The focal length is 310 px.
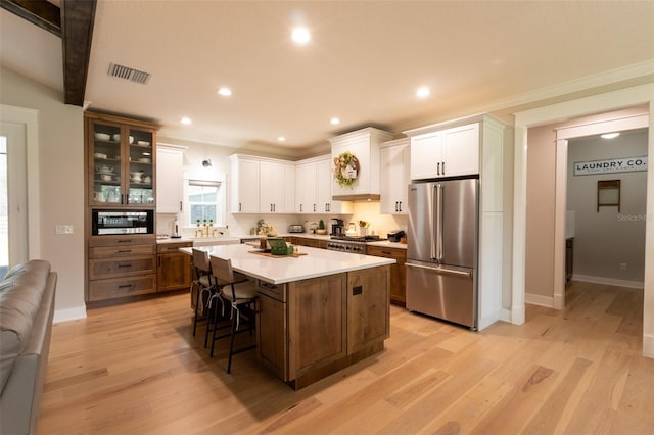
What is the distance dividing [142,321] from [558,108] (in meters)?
5.33

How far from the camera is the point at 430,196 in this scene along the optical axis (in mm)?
3799

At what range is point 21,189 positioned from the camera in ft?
11.6

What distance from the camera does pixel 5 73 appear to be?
3396 millimetres

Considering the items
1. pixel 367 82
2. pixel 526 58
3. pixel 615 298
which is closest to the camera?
pixel 526 58

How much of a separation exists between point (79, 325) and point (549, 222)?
6196mm

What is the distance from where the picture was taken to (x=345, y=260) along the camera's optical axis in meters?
2.93

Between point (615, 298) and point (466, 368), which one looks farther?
point (615, 298)

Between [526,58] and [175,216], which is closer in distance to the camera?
[526,58]

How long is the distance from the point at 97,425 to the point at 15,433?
33.0 inches

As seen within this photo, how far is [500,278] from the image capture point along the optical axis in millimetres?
3879

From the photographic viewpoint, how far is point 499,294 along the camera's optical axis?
3.88 m

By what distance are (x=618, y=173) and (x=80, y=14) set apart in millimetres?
7546

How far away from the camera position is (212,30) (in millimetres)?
2387

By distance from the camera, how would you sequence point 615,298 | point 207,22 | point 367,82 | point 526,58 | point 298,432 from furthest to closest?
point 615,298 → point 367,82 → point 526,58 → point 207,22 → point 298,432

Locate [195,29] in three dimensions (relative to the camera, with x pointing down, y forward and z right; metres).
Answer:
(-1.44, 2.38, -1.00)

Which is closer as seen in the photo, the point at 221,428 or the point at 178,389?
the point at 221,428

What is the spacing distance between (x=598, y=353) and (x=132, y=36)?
497cm

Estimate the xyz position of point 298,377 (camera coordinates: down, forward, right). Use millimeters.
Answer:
(1199, 2340, -211)

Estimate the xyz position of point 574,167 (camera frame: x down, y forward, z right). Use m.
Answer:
(-0.95, 5.97, 4.74)

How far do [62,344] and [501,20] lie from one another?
4.79 meters

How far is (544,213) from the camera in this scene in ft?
14.7

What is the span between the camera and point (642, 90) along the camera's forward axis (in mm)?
2893
